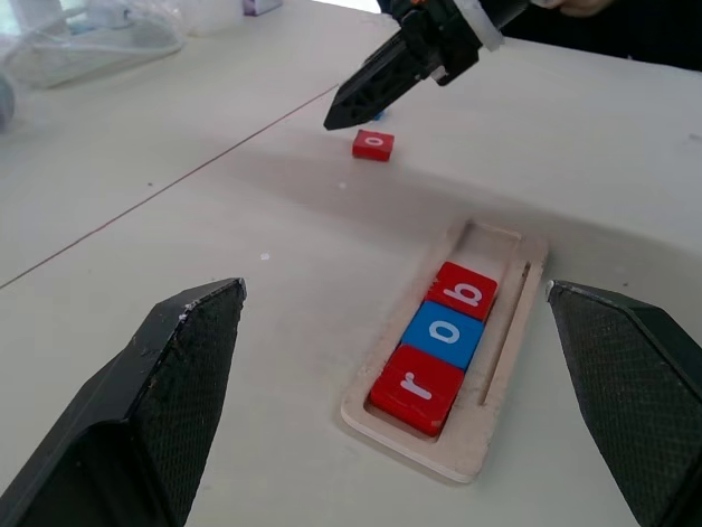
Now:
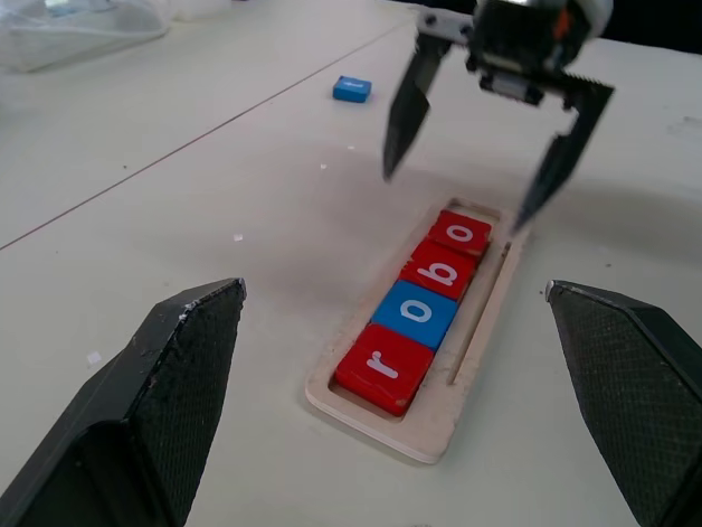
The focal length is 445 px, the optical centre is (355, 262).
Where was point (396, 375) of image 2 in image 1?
[429, 396]
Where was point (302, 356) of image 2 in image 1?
[336, 376]
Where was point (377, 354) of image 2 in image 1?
[410, 375]
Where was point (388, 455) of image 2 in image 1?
[425, 476]
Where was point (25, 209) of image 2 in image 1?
[55, 228]
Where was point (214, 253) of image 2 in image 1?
[243, 273]
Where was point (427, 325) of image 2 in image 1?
[456, 345]
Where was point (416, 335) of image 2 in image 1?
[446, 355]
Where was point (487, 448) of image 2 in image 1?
[520, 467]
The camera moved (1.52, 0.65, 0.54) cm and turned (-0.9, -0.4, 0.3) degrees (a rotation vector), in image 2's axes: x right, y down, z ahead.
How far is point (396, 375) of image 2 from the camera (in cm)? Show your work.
Match in image 1: (429, 396)
Lens distortion: small
With the camera's turn undone = (429, 396) rotated by (0.9, 0.4, -0.3) degrees = (433, 388)
Parallax in x = 433 − 396 = 37 px
Pixels from centre = 433 − 355 = 78 px
Depth = (focal length × move right − pixels from centre × move ahead) / parallax = (445 × 1.52 − 78 × 0.54) / 37 = (676.4 − 42.12) / 37 = 634.28 / 37 = 17.1 cm
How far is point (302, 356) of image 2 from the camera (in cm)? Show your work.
Match in image 1: (336, 376)
Lens distortion: small
With the camera's turn undone = (336, 376) rotated by (0.9, 0.4, -0.3) degrees = (340, 369)
Parallax in x = 340 − 302 = 38 px
Pixels from centre = 340 − 355 = -15 px
Depth = (focal length × move right − pixels from centre × move ahead) / parallax = (445 × 1.52 − (-15) × 0.54) / 38 = (676.4 − (-8.1)) / 38 = 684.5 / 38 = 18.0 cm
